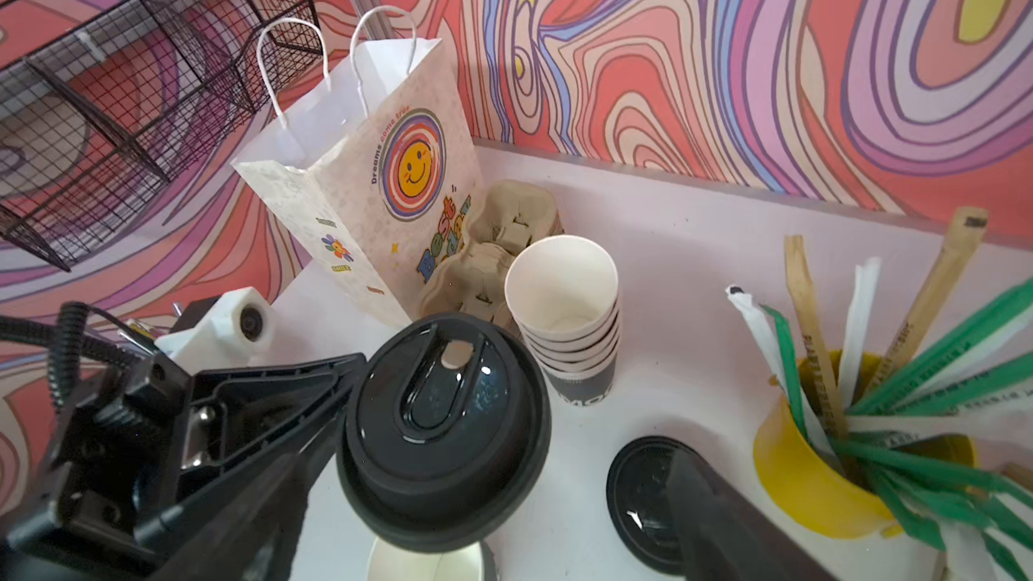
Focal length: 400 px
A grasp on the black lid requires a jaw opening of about 7.8 centimetres.
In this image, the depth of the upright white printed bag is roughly 38.8 centimetres.
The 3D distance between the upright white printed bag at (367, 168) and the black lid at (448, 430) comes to 29.0 centimetres.
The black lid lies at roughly 15.1 centimetres from the camera.
